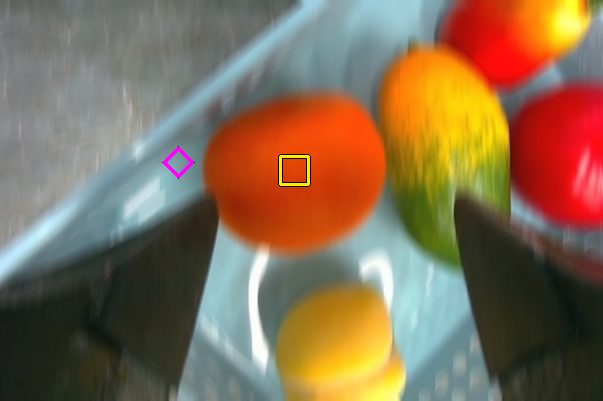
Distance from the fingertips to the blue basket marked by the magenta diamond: 3.7 inches.
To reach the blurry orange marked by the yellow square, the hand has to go left.
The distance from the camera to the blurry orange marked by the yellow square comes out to 5.7 inches.
